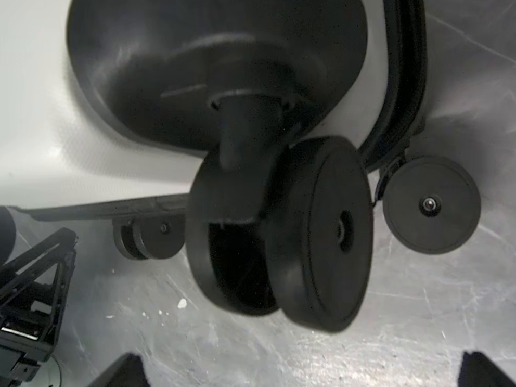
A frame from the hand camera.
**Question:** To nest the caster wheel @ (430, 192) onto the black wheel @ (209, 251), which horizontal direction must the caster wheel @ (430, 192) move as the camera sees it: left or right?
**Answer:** left

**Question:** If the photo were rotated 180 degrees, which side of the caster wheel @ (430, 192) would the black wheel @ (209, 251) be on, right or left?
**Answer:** right

